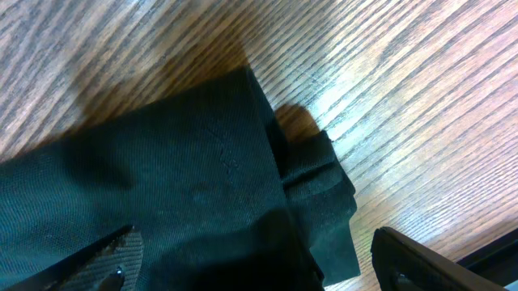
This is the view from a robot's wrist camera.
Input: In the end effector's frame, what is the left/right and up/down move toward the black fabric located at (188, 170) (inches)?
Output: Roughly 1.1 inches left and 0.6 inches up.
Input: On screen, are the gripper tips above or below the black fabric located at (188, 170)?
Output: In the photo, the gripper tips are below the black fabric located at (188, 170).
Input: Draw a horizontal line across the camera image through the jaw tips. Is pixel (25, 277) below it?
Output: Yes.
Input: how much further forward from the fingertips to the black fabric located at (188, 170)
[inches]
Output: About 0.9 inches, forward only.
